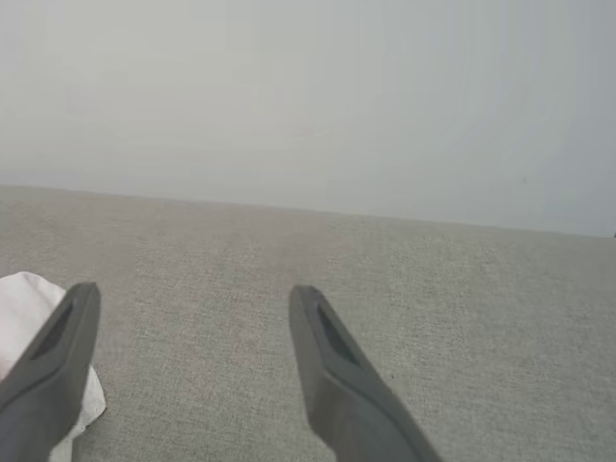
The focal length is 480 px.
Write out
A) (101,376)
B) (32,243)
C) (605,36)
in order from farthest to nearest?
(605,36) > (32,243) > (101,376)

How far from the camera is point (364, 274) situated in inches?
12.98

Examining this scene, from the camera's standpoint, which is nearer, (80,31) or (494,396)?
(494,396)

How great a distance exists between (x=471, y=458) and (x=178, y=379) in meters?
0.14

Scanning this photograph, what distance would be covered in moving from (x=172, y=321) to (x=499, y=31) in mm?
375

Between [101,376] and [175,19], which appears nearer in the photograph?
[101,376]

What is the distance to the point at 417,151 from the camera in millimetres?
527

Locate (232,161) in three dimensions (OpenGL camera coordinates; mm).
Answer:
(-85, 79, -549)

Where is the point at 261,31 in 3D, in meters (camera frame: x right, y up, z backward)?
(-0.044, 0.193, -0.464)

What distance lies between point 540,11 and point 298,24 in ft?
0.65

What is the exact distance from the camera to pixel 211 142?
0.54 m

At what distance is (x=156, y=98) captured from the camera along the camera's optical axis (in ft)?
1.67

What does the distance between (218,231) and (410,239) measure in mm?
139

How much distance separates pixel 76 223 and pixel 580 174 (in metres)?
0.47

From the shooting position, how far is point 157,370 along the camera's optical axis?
0.25 m

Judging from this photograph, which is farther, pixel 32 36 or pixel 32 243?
pixel 32 36

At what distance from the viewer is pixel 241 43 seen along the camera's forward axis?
0.47 metres

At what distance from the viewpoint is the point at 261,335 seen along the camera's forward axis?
0.908ft

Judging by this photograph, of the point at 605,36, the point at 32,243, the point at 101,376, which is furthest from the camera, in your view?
the point at 605,36

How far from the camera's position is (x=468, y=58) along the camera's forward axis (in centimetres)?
47.1

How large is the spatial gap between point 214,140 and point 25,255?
26.5 centimetres

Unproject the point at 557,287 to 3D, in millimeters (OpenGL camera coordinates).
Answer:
(148, -34, -336)

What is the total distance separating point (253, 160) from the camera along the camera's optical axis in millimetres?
546
